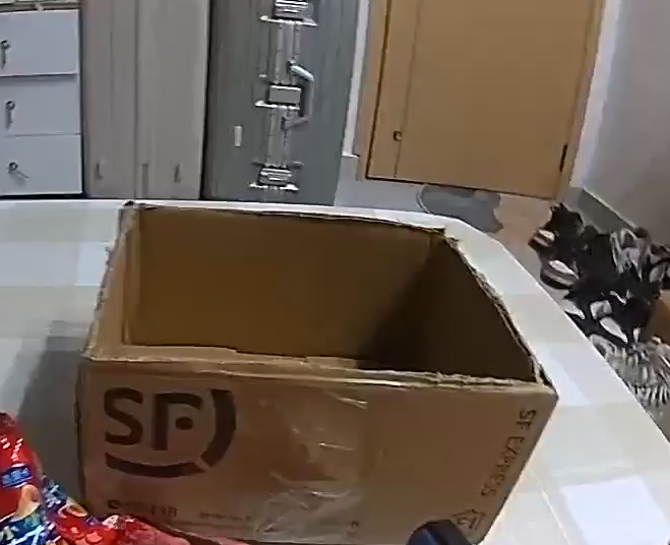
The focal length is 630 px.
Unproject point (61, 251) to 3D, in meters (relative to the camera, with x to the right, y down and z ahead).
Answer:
(-0.258, -0.023, 0.556)

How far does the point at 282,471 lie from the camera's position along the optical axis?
28.9cm

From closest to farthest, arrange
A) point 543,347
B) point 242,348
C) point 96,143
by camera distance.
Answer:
point 242,348
point 543,347
point 96,143

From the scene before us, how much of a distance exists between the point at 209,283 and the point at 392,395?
199mm

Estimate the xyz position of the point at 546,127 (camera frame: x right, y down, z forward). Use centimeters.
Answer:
(94.0, -62.1, 254.9)

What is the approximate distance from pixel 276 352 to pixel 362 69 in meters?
1.977

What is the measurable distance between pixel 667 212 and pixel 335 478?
232.1 centimetres

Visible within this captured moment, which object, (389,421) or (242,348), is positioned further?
(242,348)

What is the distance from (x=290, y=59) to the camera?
1593 mm

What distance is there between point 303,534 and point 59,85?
1.553 meters

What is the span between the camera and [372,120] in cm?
235.9

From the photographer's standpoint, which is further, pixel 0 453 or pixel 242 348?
pixel 242 348

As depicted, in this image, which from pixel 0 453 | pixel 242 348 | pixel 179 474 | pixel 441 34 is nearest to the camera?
pixel 0 453

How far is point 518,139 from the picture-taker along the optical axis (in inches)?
100.44

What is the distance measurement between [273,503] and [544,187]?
8.696ft

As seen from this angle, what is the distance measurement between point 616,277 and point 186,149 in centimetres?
132.8

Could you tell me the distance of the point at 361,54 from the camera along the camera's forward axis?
87.47 inches

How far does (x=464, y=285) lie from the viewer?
383mm

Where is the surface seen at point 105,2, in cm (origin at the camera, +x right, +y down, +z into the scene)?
(-54.1, -71.0, 142.3)

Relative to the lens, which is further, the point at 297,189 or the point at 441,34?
the point at 441,34

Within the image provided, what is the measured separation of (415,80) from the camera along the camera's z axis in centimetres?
231.3

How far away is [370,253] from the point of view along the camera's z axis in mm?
433

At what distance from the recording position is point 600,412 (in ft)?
1.579
